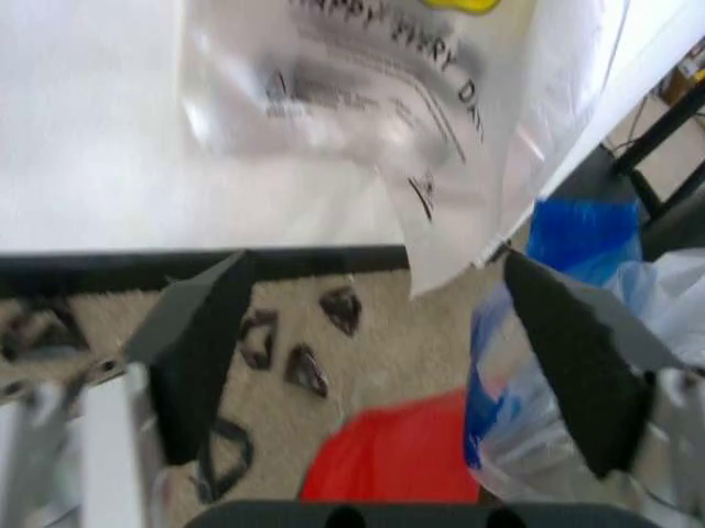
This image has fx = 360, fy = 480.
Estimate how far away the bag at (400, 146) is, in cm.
29.9
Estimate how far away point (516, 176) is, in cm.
32.5
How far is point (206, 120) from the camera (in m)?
0.28
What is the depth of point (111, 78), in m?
0.24
